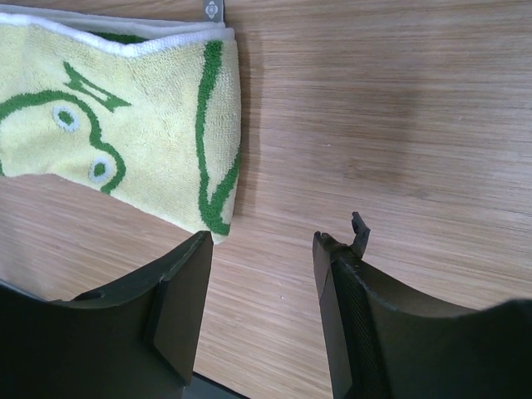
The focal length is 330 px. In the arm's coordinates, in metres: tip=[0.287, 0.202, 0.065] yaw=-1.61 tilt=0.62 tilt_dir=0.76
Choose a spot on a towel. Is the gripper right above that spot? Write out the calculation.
Towel: at (120, 107)
Going straight down, the gripper lands at: (303, 195)
Offset right in the image ≈ -0.110 m
Offset up in the image ≈ 0.045 m
Image right, in the arm's axes = (cos(yaw), sin(yaw)) = (cos(-1.61), sin(-1.61)) = (-0.039, -0.999)
Image up, in the arm's axes = (-sin(yaw), cos(yaw)) = (0.999, -0.039)
Move = offset right · image right + offset up · image up = -0.110 · (-0.039, -0.999) + 0.045 · (0.999, -0.039) = (0.049, 0.108) m
Goal = tip + move = (0.287, 0.202) + (0.049, 0.108) = (0.336, 0.310) m
Length of the move = √(0.049² + 0.108²) = 0.119 m
Lined up (within 0.02 m)? 0.119 ≥ 0.02, so no
